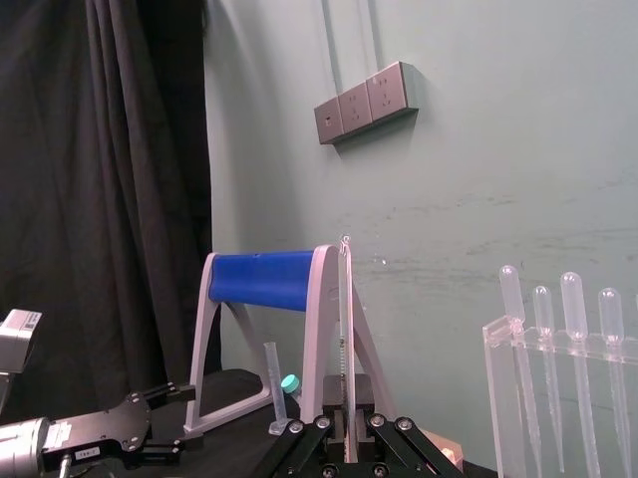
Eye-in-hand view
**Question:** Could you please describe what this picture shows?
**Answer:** A robot gripper holds a thin, clear glass-like rod in front of a stand with a blue bar, with plastic droppers in a clear rack to the right, another robot arm to the left, and a dark curtain and a pale wall behind.

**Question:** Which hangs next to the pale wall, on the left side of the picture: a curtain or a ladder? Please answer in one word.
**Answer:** Curtain

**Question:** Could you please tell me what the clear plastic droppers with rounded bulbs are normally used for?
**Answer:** They are normally used to draw up and transfer small amounts of liquid.

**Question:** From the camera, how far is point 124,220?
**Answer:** 41.2 inches

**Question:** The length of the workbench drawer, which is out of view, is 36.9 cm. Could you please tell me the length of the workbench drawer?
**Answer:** 36.9 cm

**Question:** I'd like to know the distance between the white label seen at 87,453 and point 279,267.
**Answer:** 10.6 inches

